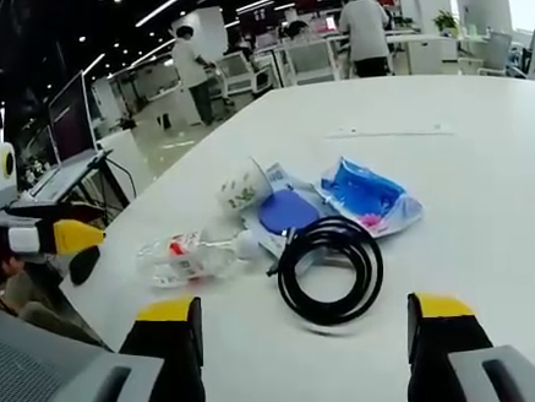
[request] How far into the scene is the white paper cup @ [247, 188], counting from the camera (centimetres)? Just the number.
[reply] 38.0
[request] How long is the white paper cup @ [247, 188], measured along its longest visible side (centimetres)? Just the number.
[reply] 7.8
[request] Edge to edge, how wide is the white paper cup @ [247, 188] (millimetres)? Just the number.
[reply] 50
